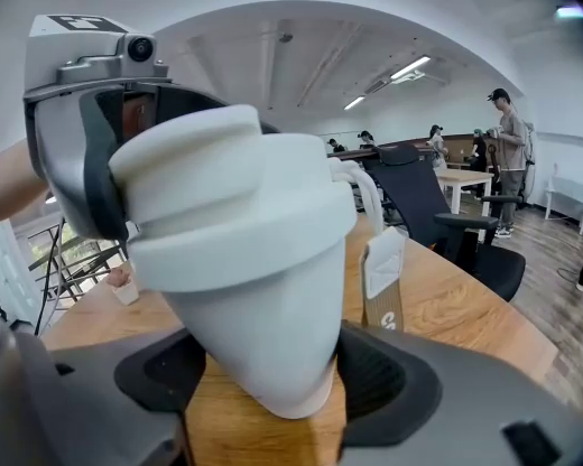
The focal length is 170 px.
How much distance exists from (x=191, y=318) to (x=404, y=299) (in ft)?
0.856

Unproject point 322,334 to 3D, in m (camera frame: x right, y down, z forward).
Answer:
(0.014, 0.043, 0.065)

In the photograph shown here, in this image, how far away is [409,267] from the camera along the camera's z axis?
0.273 meters

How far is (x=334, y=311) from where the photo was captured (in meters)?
0.066

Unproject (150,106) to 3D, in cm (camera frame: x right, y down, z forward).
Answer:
(-9.4, -9.0, 7.9)

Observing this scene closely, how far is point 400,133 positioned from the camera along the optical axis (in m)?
4.213

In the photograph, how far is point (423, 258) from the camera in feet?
0.939

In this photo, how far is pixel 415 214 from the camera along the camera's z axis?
859mm

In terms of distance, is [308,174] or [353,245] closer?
[308,174]

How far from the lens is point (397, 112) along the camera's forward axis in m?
3.956

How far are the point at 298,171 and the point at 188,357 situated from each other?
0.090 meters

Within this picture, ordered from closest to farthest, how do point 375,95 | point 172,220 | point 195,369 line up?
1. point 172,220
2. point 195,369
3. point 375,95

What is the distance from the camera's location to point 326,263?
0.054 metres

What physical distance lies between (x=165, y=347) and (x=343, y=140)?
593.3cm

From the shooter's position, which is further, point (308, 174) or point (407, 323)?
point (407, 323)

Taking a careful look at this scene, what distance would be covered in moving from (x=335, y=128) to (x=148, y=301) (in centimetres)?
595.8

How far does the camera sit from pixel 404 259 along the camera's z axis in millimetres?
297

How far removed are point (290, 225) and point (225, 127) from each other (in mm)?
29

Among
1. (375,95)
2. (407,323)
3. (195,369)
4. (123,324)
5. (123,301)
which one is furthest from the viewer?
(375,95)

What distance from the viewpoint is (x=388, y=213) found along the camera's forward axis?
7.975 feet

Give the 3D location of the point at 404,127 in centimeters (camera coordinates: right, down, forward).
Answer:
(324.2, -298.3, 401.0)

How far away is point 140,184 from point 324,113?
6.099 meters

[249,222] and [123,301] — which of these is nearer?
[249,222]
